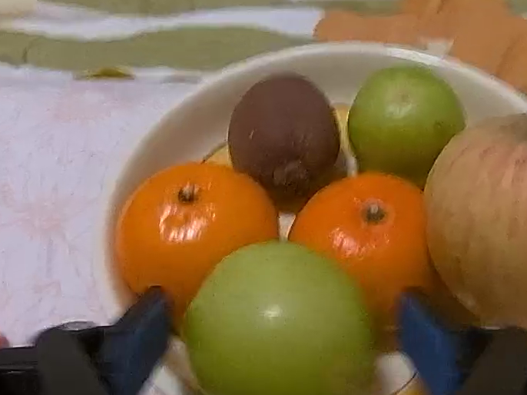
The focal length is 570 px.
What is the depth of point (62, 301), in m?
0.23
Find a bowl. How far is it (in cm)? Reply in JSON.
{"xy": [187, 128], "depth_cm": 26.5}
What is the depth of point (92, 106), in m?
0.32
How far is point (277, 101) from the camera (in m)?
0.25
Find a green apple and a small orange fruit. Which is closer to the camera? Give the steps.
Green apple: pixel (277, 333), depth: about 12.7 cm
Small orange fruit: pixel (192, 214), depth: about 18.9 cm
Depths: 12.7 < 18.9
Closer to the camera: green apple
